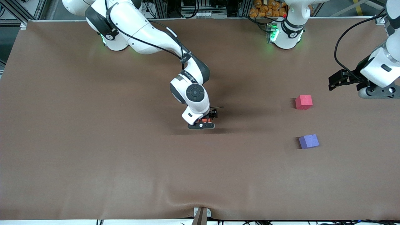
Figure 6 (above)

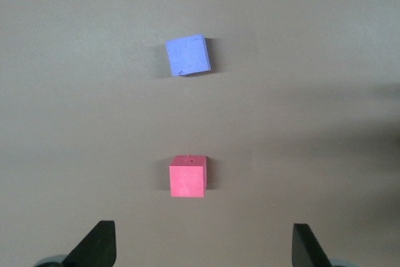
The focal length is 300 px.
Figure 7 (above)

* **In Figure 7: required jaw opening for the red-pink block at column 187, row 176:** 6.6cm
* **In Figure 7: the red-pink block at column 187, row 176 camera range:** 53.4cm
